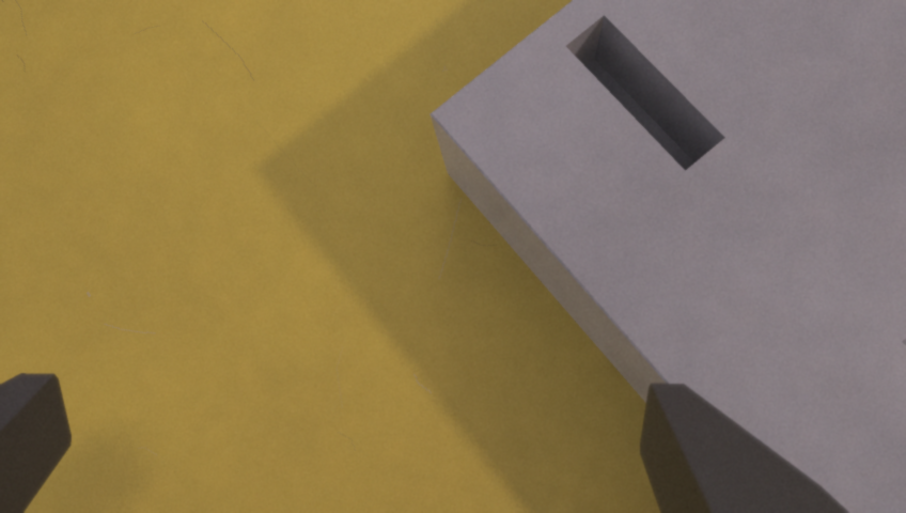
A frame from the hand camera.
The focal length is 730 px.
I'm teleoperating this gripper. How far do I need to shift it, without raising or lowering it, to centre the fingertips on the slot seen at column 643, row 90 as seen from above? 10.8 cm.
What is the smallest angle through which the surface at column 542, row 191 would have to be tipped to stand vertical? 90°.
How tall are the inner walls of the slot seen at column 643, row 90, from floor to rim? 2.7 cm.
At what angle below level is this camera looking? 77°.
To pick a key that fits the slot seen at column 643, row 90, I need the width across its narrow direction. 1.4 cm.
